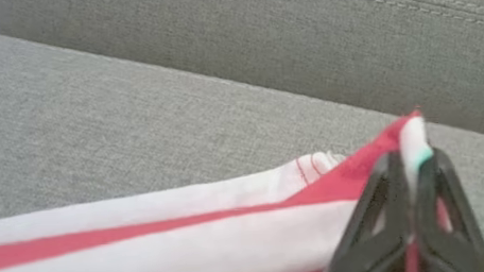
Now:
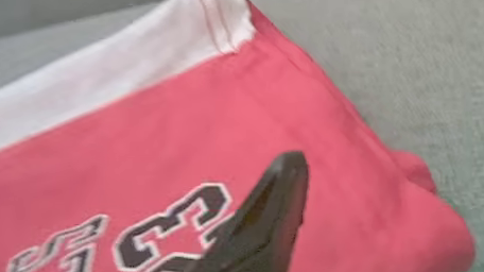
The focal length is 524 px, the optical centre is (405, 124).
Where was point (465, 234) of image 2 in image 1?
out of view
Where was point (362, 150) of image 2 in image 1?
out of view
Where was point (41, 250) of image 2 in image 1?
out of view
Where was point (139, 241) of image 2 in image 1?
out of view
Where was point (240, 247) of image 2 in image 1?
on the gripper
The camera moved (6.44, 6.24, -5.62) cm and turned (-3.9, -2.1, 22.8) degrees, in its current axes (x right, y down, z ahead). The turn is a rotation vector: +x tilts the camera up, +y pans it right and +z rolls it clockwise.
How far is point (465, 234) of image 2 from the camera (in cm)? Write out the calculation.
Same point in image 1: out of view, so can't triangulate
Depth ≈ 11.9 cm
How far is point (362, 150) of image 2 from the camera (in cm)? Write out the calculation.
Same point in image 1: out of view, so can't triangulate
Depth ≈ 14.1 cm
